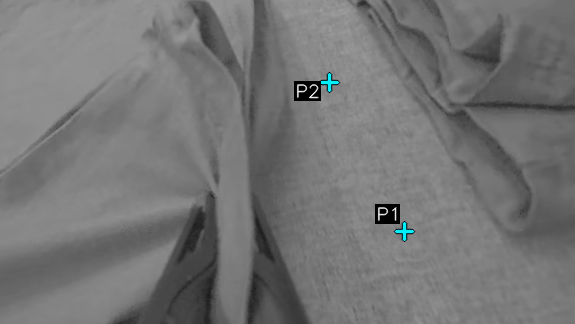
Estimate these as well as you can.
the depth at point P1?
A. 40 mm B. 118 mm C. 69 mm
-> B
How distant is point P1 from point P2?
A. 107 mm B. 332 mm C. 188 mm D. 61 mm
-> D
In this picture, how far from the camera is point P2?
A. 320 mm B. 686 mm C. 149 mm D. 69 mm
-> C
